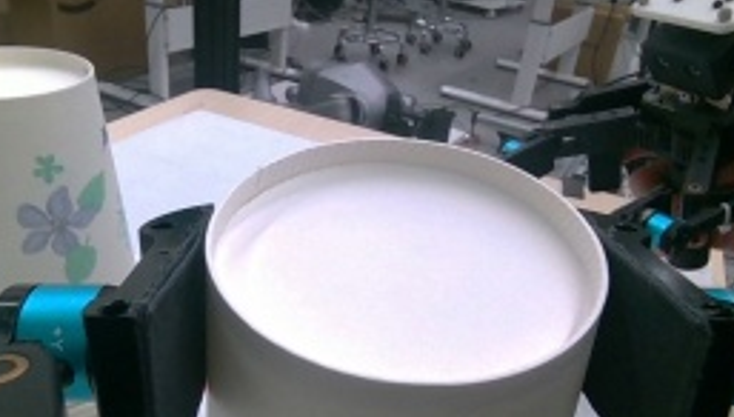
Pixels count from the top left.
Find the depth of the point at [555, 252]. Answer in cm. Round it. 10 centimeters from the camera.
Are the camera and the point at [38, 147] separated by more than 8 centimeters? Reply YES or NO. YES.
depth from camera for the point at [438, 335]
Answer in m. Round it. Estimated at 0.08 meters.
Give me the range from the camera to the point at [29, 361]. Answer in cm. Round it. Depth: 7 centimeters.
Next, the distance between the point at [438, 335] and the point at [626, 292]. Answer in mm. Straight line: 29 millimeters.
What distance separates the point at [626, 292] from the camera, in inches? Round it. About 4 inches from the camera.
